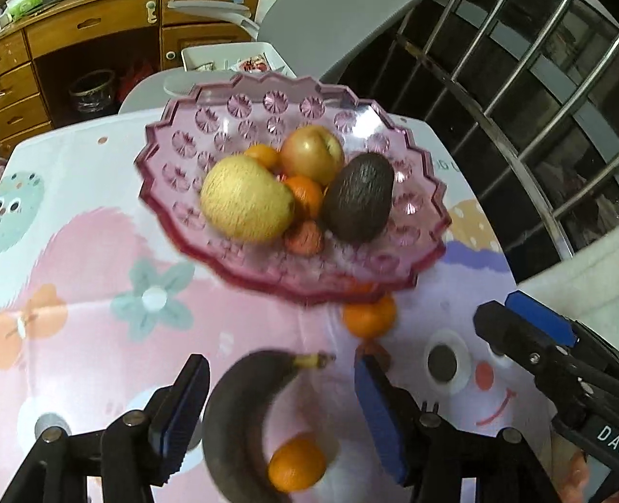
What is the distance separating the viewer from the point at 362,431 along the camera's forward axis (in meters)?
0.206

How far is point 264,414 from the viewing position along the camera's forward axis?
19.4cm

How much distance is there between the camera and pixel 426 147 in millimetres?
427

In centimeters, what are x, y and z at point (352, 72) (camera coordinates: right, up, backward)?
(15.0, 57.5, -82.3)

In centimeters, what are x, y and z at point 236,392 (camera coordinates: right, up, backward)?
(-4.7, -9.2, -17.4)

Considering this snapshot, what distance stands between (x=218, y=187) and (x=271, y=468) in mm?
193

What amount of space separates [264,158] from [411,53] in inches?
23.51

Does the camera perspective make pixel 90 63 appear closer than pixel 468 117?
No

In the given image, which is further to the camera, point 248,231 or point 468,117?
point 468,117

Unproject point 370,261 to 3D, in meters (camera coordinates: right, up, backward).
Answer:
(0.050, -0.007, -0.238)

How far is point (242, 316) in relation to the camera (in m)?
0.227

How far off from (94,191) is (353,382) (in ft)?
1.011

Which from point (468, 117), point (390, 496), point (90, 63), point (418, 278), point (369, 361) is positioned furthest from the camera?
point (90, 63)

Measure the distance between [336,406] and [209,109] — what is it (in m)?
0.298

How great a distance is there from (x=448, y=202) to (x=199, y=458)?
402 mm

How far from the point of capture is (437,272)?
0.306 metres

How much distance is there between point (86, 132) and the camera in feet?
0.903

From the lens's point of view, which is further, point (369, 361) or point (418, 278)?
point (418, 278)

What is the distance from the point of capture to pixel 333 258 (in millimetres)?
248

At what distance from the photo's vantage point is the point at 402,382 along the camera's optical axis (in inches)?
9.27

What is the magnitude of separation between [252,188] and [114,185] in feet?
0.561

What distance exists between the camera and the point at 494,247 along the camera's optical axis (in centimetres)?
36.4

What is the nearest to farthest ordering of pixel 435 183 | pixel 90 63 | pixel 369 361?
1. pixel 369 361
2. pixel 435 183
3. pixel 90 63
